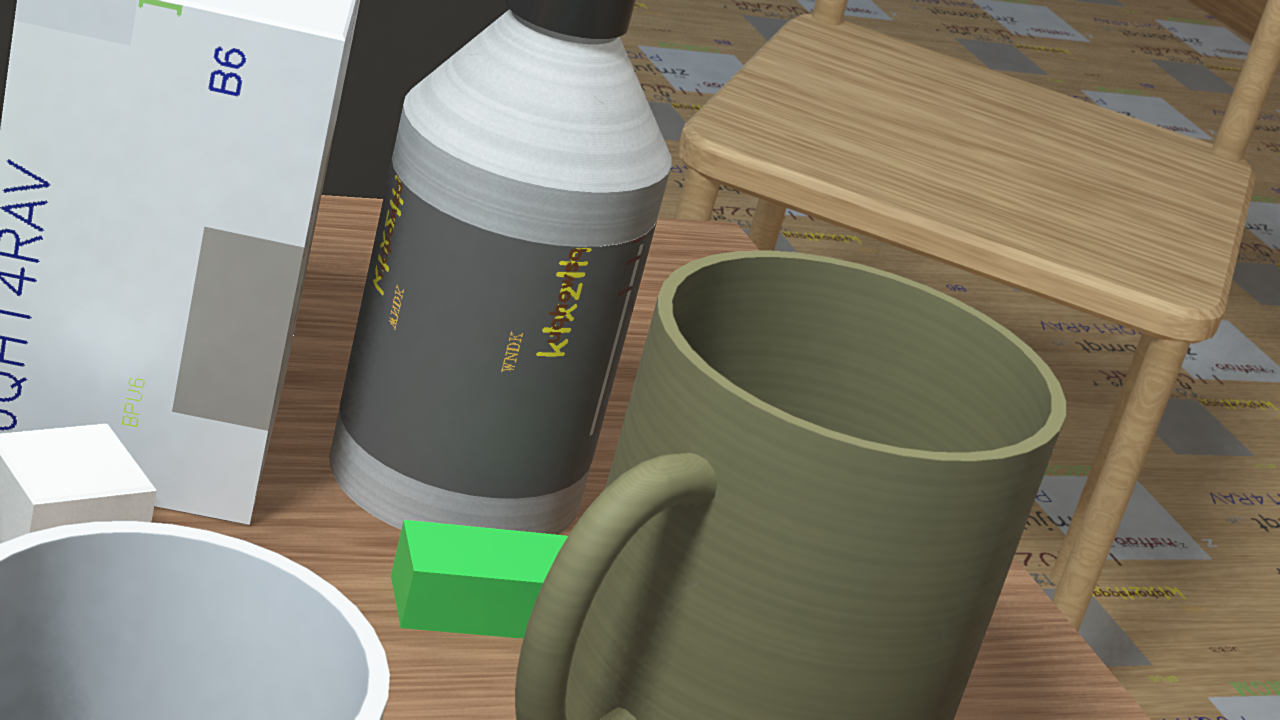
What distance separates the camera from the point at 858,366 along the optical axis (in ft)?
1.749

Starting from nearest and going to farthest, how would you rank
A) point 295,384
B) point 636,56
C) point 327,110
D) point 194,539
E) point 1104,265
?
point 194,539 < point 327,110 < point 295,384 < point 1104,265 < point 636,56

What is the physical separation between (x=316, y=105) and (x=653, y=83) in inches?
109.34

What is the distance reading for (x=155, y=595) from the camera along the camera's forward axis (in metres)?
0.384

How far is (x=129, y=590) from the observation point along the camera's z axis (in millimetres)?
383

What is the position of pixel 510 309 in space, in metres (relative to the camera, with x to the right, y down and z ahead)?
(-0.031, -0.012, 0.562)

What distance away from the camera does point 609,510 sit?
1.465ft

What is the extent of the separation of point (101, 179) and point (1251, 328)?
8.667 feet

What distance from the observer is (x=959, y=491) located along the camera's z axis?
1.500 ft

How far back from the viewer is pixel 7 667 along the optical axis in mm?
376

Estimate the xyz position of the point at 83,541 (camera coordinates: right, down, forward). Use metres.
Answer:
(-0.087, 0.028, 0.374)

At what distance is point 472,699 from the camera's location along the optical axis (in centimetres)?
53.7

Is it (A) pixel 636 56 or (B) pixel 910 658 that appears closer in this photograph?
(B) pixel 910 658

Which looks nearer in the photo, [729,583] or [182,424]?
[729,583]

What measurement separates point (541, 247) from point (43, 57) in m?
0.120

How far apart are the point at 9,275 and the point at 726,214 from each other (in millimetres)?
2408

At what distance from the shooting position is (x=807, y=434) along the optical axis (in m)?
0.450

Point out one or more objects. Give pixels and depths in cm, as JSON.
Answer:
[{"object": "bottle", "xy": [503, 275], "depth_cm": 55.8}]
